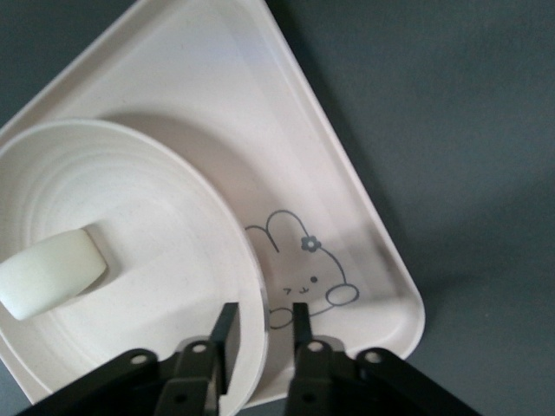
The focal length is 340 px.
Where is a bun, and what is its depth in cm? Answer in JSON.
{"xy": [48, 273], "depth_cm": 19.0}
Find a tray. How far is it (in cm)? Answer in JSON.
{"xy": [287, 130], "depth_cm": 16.6}
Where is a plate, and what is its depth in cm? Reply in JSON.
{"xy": [157, 217], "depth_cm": 19.8}
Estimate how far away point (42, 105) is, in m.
0.20
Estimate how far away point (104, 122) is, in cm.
17.5
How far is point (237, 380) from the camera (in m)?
0.20
